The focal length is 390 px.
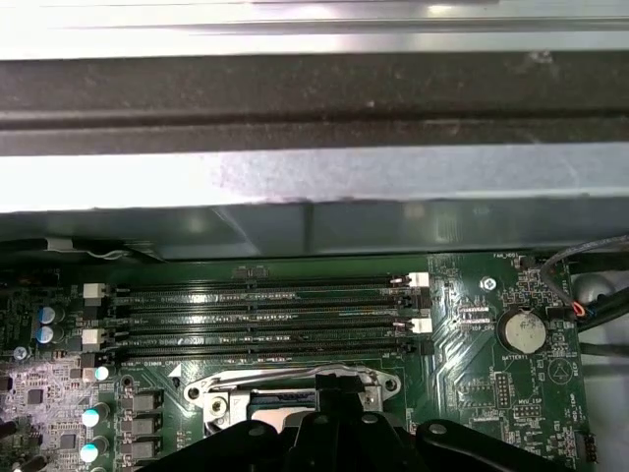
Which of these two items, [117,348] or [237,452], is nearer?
[237,452]

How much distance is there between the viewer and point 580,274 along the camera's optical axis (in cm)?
21.4

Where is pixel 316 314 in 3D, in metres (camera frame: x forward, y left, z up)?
(0.189, -0.001, -0.036)

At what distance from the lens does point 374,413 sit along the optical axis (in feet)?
0.392

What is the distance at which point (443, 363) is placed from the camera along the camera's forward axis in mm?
189

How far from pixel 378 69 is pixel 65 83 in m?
0.037

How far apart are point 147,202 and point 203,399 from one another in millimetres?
158

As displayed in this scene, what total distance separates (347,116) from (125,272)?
176 millimetres

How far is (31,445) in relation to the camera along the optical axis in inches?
6.97

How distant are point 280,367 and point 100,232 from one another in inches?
3.90

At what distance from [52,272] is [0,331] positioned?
0.036 m

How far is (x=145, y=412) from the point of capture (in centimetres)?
18.0

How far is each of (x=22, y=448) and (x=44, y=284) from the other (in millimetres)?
76

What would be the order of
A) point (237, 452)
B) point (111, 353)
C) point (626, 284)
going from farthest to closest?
point (626, 284) > point (111, 353) > point (237, 452)

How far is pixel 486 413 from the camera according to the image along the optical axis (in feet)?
0.611

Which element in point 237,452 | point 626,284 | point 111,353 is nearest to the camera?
point 237,452

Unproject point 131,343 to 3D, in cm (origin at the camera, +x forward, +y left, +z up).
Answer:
(18.4, 8.7, -4.9)

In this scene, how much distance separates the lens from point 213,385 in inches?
7.16

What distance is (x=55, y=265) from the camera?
0.627 feet

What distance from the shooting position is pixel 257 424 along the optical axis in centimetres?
10.9

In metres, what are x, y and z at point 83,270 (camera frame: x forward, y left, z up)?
(0.191, 0.115, -0.015)

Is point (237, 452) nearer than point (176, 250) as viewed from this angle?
Yes

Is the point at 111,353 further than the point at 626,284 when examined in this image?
No
